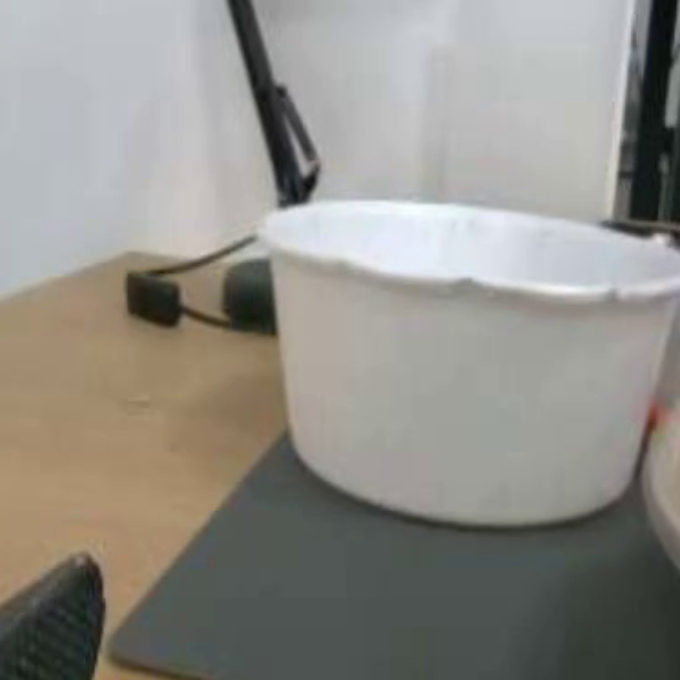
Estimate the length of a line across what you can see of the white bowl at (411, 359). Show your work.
Real span ≈ 18.2 cm
Edges: (281, 345), (653, 386)
Apparent span = √((653 - 281)² + (386 - 345)²) = 374 px
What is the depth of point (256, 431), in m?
0.526
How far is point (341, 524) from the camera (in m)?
0.422
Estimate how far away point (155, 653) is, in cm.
31.9
